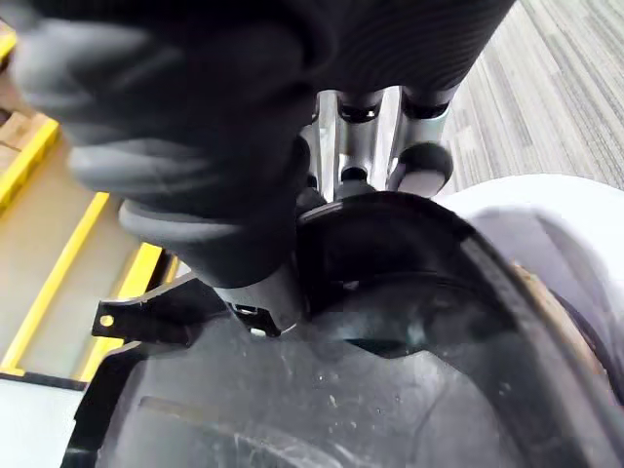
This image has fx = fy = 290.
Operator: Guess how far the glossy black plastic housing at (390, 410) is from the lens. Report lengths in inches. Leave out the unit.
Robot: 3.3
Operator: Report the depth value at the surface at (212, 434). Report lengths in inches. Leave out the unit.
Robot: 4.3
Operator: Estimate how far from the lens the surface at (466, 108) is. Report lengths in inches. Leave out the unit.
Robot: 32.5
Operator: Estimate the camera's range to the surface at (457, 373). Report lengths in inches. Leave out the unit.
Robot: 3.0
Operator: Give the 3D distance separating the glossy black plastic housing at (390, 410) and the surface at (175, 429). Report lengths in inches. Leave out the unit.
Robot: 3.6
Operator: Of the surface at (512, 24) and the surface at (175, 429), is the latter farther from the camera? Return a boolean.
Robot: false
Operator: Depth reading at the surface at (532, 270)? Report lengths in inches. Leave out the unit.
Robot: 5.0
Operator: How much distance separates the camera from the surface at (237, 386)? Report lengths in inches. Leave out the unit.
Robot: 4.4
